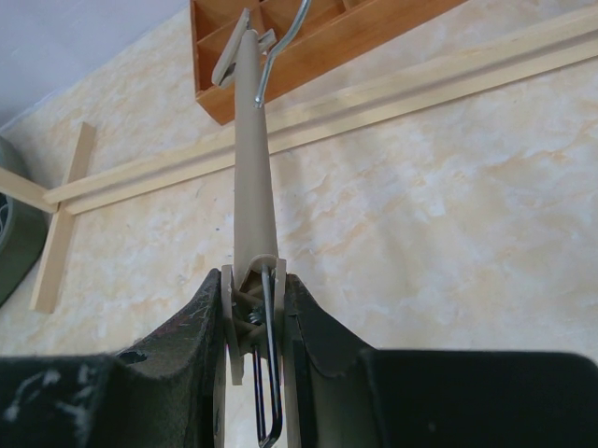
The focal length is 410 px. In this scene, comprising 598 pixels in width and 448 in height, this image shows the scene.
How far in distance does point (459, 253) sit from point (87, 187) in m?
0.399

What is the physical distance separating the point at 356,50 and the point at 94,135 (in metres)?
0.391

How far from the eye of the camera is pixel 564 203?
0.278 m

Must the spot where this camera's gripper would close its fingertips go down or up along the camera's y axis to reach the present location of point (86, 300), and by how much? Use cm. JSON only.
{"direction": "down", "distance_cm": 6.5}

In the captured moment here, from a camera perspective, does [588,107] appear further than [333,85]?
No

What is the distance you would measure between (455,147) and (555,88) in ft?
0.262

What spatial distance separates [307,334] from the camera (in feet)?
0.292

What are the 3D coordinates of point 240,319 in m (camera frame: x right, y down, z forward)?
(-0.020, 0.032, 0.135)

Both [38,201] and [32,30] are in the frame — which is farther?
[32,30]

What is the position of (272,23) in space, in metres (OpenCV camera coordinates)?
(-0.031, -0.226, 0.453)

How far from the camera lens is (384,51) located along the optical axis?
1.296 feet

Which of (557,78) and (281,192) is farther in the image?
(281,192)

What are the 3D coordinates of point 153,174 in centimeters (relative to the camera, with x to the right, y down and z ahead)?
(-16.5, -5.7, 44.7)

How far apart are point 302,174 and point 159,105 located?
0.862ft

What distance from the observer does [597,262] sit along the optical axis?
0.258 m

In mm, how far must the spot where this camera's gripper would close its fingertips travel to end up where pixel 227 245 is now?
244

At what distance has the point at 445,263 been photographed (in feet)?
0.969

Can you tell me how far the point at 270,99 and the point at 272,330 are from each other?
352 millimetres

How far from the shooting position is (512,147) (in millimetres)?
307

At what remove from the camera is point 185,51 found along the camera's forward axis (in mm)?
548

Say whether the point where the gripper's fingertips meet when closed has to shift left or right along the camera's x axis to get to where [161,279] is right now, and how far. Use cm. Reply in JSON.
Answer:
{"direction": "left", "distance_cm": 12.8}

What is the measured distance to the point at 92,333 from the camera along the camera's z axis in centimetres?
41.6

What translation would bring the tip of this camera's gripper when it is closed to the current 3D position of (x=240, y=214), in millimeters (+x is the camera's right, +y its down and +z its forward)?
(-8, -25, 4)

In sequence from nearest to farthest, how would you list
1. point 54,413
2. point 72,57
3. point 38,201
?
point 54,413, point 38,201, point 72,57

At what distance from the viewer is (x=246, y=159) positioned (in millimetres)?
170

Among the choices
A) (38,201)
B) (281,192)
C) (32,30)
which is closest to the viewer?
(281,192)

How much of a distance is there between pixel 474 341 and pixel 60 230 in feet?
1.555
